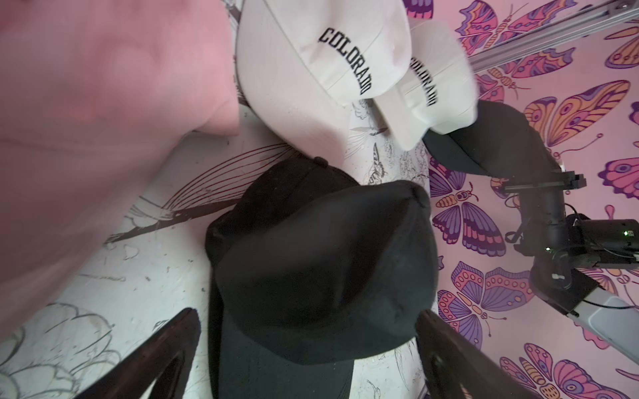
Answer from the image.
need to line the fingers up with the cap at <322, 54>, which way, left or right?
Right
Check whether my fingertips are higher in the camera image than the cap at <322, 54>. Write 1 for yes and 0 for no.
0
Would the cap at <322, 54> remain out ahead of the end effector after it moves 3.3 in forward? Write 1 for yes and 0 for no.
1
